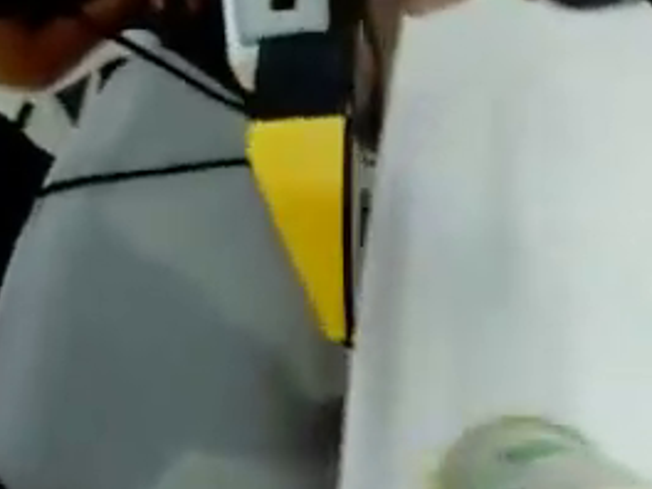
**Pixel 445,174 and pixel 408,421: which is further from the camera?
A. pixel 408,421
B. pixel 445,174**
B.

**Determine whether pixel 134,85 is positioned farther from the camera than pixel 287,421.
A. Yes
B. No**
B.

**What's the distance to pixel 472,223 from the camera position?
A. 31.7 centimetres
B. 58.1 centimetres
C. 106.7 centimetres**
A.

